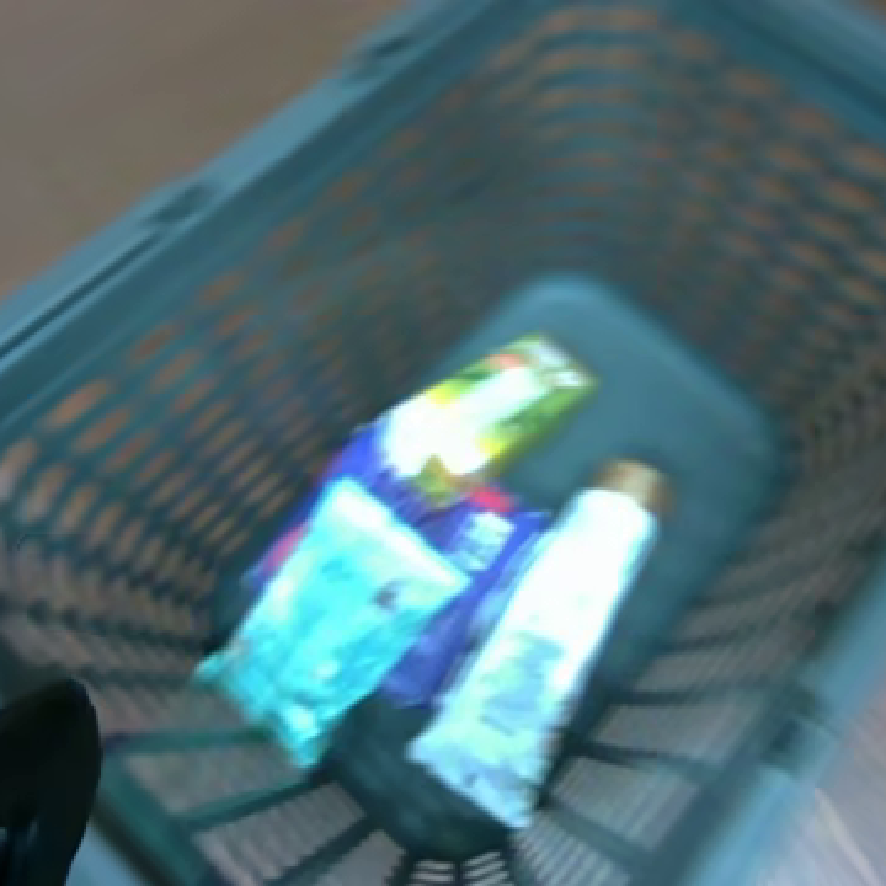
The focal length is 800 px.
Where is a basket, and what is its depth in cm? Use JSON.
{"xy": [705, 183], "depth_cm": 46.1}
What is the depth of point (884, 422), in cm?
41.5
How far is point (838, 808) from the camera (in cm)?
48.4
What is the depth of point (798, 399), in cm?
50.5
